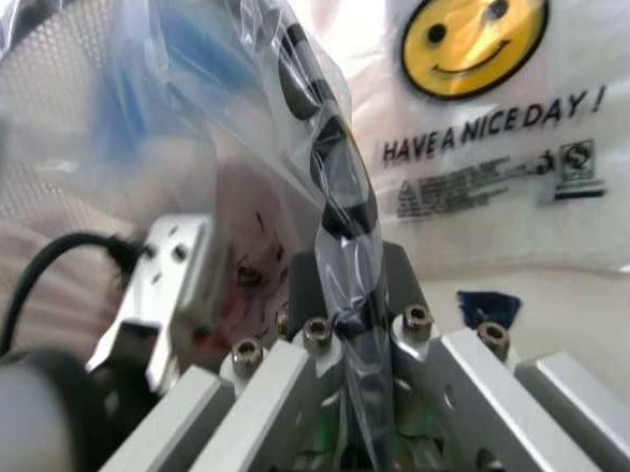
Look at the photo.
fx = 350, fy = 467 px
Q: So how far away from us is the spot at pixel 498,162 in this picture? A rough figure will do. Spell it out.
A: Fourteen inches
Q: Which is further off, the spot at pixel 459,85 or the spot at pixel 580,53?
A: The spot at pixel 459,85
Q: Where along the depth axis is the spot at pixel 395,50, counting from the camera? A rough figure will do. Spell it out.
A: Fourteen inches
Q: How far away from the viewer does the spot at pixel 503,226 sit? A rough figure will do. Spell it out.
A: Fifteen inches
Q: Measure the spot at pixel 503,226 to the spot at pixel 580,53, straight line. A rough figure will do. Spell it out.
A: Five inches
Q: How distant is the spot at pixel 498,162 from the spot at pixel 395,50? A rough figure will do. Spell it out.
A: Five inches
Q: What distance separates the spot at pixel 479,225 from the spot at pixel 459,85? A rough figure will do. Spell it out.
A: Four inches
